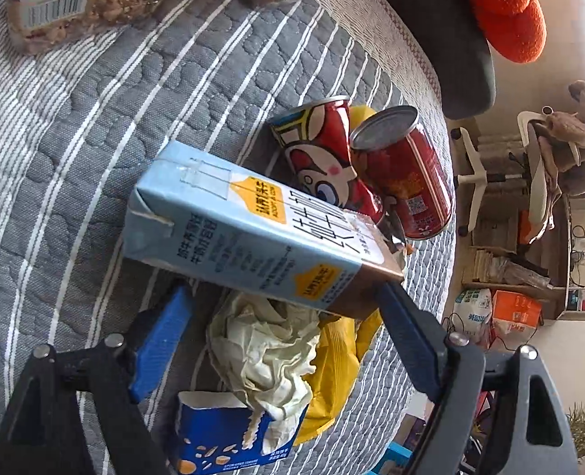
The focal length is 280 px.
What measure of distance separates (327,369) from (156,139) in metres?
0.199

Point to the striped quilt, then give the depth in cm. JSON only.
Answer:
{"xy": [69, 179], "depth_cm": 9.7}

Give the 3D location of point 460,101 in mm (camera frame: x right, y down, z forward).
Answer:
(296, -228, 378)

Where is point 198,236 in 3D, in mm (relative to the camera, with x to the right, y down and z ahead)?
(-30, 0, 88)

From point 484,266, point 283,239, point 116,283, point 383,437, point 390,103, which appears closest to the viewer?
point 283,239

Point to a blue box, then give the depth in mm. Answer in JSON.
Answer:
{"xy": [218, 441], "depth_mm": 135}

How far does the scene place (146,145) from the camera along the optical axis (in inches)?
4.79

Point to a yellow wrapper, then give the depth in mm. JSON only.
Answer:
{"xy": [336, 373], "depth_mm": 204}

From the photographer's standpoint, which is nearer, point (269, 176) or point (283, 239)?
point (283, 239)

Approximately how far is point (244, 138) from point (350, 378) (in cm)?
20.5

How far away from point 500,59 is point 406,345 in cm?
161.0

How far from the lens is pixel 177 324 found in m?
0.095

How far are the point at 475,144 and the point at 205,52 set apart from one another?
179.3cm

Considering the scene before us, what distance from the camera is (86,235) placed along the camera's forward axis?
0.106 meters

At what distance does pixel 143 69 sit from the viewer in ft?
0.372

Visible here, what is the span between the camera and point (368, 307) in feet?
0.397

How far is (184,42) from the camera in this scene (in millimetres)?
125

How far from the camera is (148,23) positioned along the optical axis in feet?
0.354

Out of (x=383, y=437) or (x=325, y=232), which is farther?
(x=383, y=437)

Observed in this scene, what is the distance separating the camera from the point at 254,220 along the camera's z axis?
0.298ft

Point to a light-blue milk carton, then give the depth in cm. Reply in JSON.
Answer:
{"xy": [250, 234], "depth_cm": 9.0}
